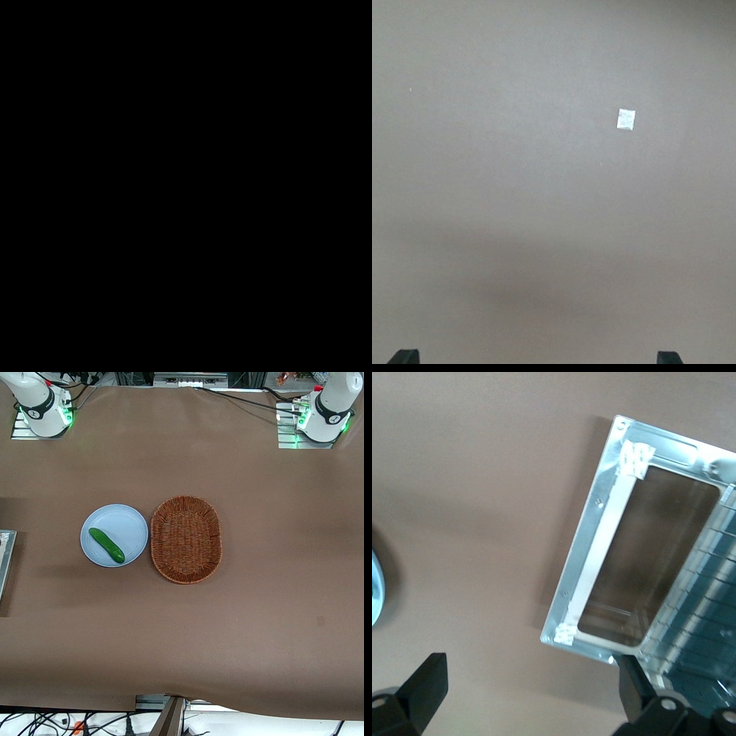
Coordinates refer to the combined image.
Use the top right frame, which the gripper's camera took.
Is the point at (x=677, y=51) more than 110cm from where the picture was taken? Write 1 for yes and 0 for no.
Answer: 0
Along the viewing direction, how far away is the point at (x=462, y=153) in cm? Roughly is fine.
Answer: 59cm.
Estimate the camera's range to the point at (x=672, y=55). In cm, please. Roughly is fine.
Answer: 58cm.
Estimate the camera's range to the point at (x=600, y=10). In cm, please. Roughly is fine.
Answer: 57cm.
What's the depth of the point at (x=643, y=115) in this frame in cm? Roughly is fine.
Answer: 59cm.
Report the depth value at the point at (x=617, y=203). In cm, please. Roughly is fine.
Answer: 60cm.
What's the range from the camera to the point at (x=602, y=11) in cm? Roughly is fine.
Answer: 57cm.
